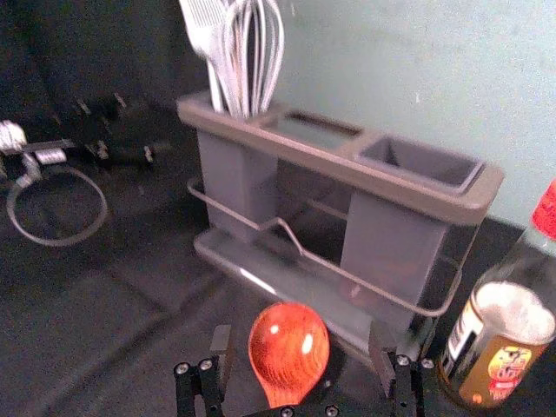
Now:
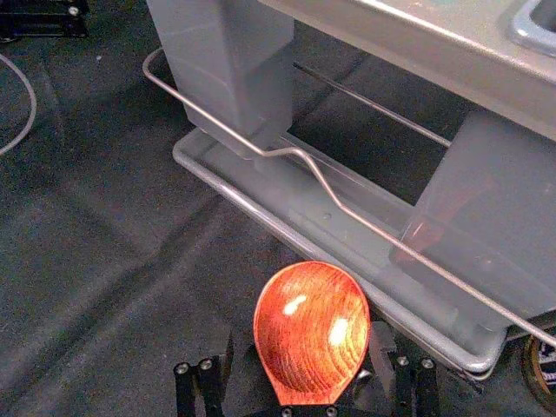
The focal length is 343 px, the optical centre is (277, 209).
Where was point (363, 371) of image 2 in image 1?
[327, 381]
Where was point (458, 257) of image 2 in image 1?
[368, 273]
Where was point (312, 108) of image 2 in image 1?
[290, 222]
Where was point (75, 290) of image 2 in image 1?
[116, 332]
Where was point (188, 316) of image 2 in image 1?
[200, 349]
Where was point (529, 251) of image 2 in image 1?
[391, 253]
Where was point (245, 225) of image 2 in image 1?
[243, 291]
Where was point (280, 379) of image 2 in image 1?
[267, 381]
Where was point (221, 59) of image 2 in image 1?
[237, 177]
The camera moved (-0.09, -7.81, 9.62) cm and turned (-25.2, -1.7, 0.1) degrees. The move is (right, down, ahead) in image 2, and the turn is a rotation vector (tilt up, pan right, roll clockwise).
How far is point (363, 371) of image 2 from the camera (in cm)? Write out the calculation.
Match in image 1: (327, 381)
Lens distortion: small
Without the rotation = (327, 381) rotated by (25.2, 1.7, -0.1) degrees = (332, 218)
Parallax in y = 218 - 371 = -153 px
Pixels from centre = 218 - 209 = 9 px
Depth = (focal length * move down - pixels from centre * move ahead) / parallax = (343 * (-7.81) - 9 * 9.62) / (-153) = (-2678.83 - 86.58) / (-153) = -2765.41 / (-153) = 18.1 cm
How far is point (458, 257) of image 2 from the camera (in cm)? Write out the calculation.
Match in image 1: (368, 273)
Lens distortion: small
Without the rotation = (368, 273) rotated by (25.2, 1.7, -0.1) degrees = (381, 119)
Parallax in y = 119 - 257 = -138 px
Pixels from centre = 119 - 209 = -90 px
Depth = (focal length * move down - pixels from centre * move ahead) / parallax = (343 * (-7.81) - (-90) * 9.62) / (-138) = (-2678.83 - (-865.8)) / (-138) = -1813.03 / (-138) = 13.1 cm
